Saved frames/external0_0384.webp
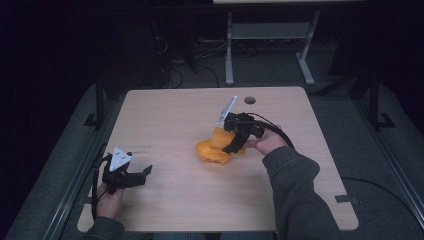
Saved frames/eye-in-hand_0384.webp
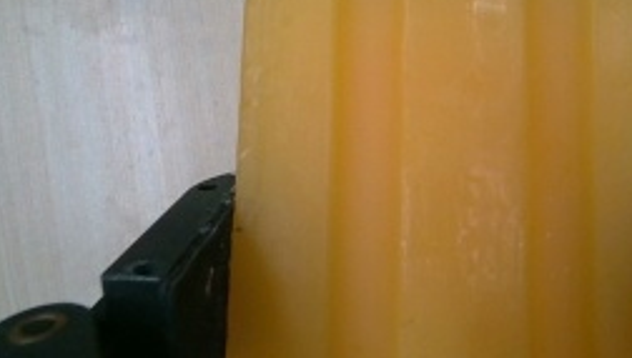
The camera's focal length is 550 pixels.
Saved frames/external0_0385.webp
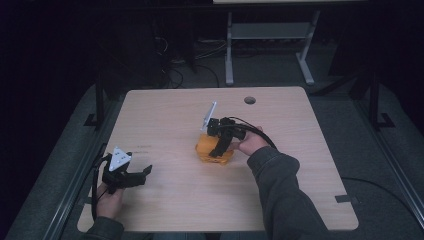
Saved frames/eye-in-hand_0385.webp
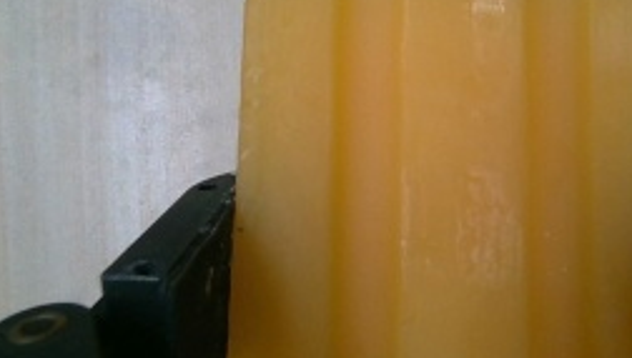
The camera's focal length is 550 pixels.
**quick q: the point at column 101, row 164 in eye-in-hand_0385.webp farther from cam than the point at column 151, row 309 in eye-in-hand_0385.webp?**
Yes

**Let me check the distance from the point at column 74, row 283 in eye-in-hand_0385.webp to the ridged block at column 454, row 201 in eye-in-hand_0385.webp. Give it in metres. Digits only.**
0.146

